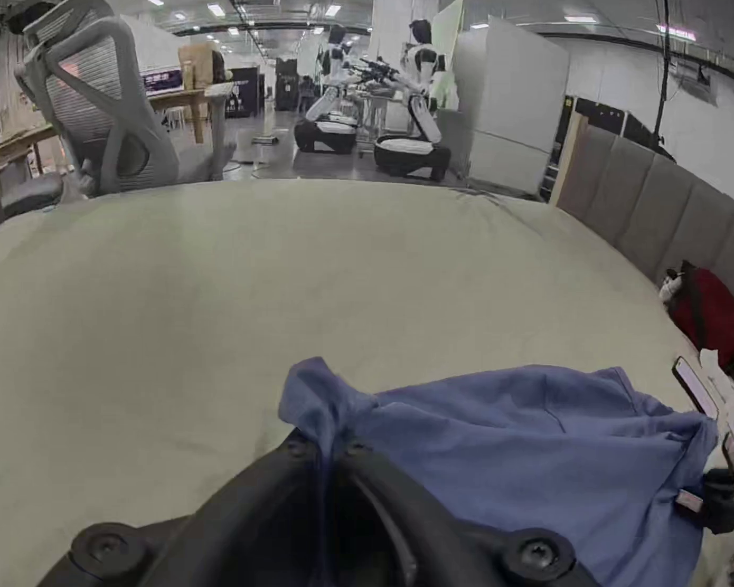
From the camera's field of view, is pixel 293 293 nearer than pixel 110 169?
Yes

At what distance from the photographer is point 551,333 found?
38.4cm

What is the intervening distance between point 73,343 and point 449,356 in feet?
1.43

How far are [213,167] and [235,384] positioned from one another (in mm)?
928

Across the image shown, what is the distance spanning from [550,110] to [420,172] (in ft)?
5.48

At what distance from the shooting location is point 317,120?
10.195ft

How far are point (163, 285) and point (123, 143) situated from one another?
611 mm

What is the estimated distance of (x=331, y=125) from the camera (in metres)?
3.07

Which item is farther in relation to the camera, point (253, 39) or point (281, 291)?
point (253, 39)

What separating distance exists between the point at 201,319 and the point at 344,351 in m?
0.17

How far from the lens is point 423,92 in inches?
89.73

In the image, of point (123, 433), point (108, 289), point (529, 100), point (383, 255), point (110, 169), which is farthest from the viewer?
point (529, 100)

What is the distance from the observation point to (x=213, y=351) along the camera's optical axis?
0.27 m

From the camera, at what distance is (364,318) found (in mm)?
350

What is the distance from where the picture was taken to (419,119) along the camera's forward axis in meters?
2.52

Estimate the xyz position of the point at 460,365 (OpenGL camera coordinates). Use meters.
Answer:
(0.102, -0.077, -0.312)

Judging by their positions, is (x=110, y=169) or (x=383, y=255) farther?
(x=110, y=169)

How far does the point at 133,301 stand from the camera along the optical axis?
1.000 ft

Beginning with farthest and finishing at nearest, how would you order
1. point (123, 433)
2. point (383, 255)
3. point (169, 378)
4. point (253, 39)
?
1. point (253, 39)
2. point (383, 255)
3. point (169, 378)
4. point (123, 433)

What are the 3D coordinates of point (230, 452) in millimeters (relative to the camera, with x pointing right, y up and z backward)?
(-103, -124, -195)

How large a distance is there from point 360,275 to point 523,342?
0.24 meters

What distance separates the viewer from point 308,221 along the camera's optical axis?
0.54m

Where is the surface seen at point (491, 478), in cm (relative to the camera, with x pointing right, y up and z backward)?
(8.9, -12.4, -17.1)
